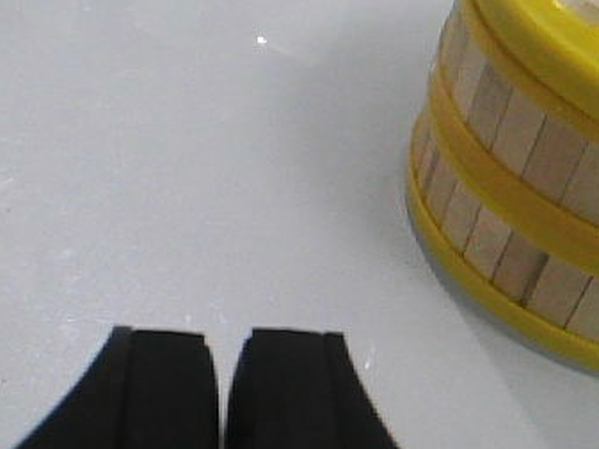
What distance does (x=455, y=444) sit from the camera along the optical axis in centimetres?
36.2

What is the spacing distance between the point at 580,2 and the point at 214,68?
0.24 m

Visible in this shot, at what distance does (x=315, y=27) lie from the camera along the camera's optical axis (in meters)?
0.55

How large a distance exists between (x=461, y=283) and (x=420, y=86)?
0.496ft

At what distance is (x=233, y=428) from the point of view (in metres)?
0.10

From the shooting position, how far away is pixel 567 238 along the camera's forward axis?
35.3cm

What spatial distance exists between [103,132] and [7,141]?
1.98 inches

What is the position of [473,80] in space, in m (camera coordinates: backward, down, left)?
(-0.366, -0.060, -0.071)

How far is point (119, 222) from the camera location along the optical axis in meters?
0.42

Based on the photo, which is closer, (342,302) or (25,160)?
(342,302)

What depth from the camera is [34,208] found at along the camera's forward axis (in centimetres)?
41.6

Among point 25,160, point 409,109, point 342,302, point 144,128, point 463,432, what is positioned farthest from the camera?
point 409,109

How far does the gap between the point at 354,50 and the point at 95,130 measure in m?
0.17

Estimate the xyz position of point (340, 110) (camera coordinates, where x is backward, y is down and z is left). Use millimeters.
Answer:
(-495, -64, -23)

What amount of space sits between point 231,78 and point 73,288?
0.17 metres

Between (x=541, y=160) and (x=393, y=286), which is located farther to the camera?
(x=393, y=286)

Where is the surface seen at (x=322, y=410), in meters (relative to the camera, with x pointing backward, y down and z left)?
(-0.099, 0.021, -0.003)

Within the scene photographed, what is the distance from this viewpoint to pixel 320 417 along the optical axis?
0.321ft

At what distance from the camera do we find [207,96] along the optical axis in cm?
49.0

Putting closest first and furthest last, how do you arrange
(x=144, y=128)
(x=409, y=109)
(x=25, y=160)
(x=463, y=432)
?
(x=463, y=432), (x=25, y=160), (x=144, y=128), (x=409, y=109)

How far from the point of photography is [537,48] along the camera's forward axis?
0.32 m

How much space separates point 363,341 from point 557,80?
0.14 m

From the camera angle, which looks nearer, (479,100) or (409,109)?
(479,100)
